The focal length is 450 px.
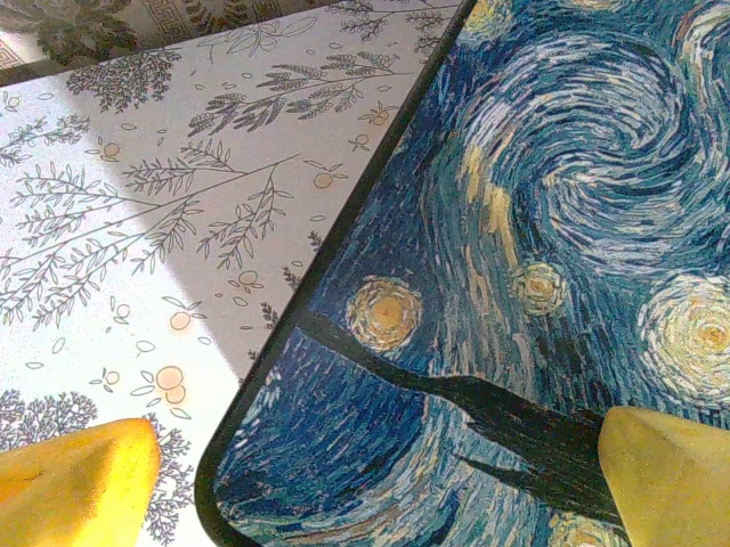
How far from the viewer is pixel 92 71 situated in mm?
232

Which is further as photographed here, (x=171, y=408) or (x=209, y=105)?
(x=209, y=105)

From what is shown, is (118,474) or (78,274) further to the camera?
(78,274)

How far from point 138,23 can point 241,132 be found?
92 mm

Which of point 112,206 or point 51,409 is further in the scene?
point 112,206

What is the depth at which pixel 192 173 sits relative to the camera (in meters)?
0.21

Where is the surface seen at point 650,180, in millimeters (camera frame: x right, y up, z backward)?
(73, 24, -115)

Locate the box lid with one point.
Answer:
(536,228)

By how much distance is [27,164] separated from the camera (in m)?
0.22

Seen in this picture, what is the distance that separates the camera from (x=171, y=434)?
178mm

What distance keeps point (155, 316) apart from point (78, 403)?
0.05 m

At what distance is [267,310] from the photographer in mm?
191

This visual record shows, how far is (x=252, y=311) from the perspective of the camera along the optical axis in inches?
7.51

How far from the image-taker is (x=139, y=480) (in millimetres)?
89

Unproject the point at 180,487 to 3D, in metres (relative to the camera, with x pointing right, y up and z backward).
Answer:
(-0.074, -0.084, -0.173)

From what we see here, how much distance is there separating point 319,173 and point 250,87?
6.2 cm

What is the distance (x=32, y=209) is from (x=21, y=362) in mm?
73

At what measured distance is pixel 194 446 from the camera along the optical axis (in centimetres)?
17.7
